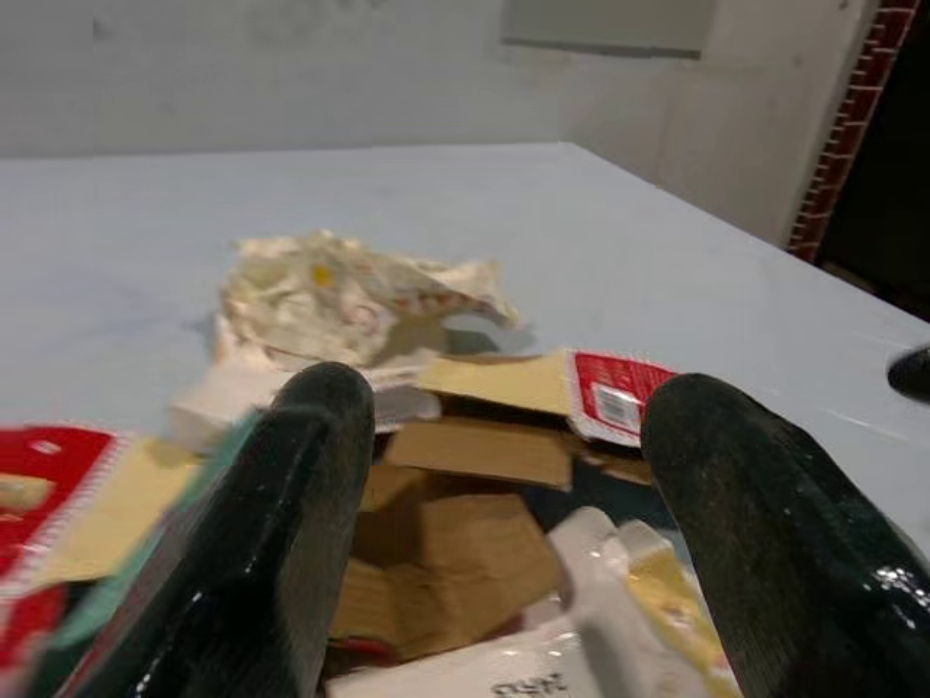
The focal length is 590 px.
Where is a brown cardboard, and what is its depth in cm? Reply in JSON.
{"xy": [443, 567], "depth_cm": 18.0}
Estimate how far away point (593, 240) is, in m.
0.481
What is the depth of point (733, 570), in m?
0.076
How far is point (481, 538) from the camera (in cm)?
17.9
